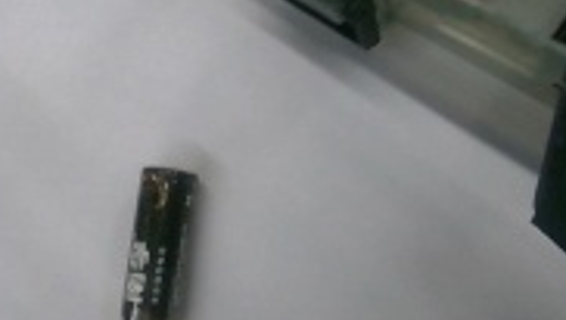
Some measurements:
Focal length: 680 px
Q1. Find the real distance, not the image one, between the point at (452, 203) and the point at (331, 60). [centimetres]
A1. 4.3 centimetres.

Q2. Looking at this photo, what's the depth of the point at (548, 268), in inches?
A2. 5.9 inches.

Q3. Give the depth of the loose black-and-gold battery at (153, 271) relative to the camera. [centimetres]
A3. 15.7 centimetres.

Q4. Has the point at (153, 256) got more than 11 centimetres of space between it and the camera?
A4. Yep.

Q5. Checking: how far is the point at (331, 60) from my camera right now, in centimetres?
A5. 16.8 centimetres.

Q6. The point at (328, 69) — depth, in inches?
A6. 6.6 inches.

